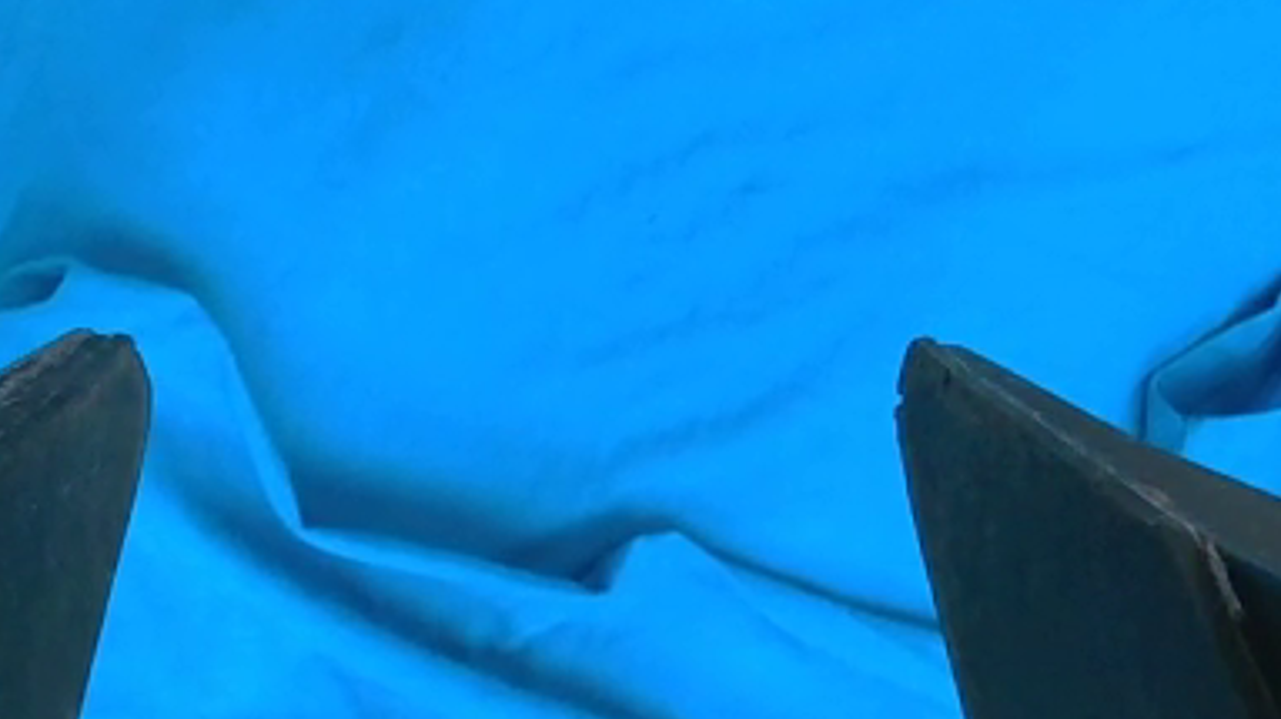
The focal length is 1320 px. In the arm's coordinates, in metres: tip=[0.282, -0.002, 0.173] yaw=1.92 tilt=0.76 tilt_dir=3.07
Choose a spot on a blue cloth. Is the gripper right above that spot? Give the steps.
Blue cloth: at (556, 1)
Spot straight below the gripper: (268, 154)
Gap right in the image ≈ 0.068 m
Gap up in the image ≈ 0.033 m
Image right, in the arm's axes = (cos(yaw), sin(yaw)) = (cos(1.92), sin(1.92)) = (-0.342, 0.940)
Image up, in the arm's axes = (-sin(yaw), cos(yaw)) = (-0.940, -0.342)
Move = gap right · image right + gap up · image up = 0.068 · (-0.342, 0.940) + 0.033 · (-0.940, -0.342) = (-0.054, 0.053) m
Target = tip + move = (0.282, -0.002) + (-0.054, 0.053) = (0.228, 0.051) m
Length of the move = √((-0.054)² + 0.053²) = 0.076 m
Lined up (within 0.02 m)? 0.076 ≥ 0.02, so no
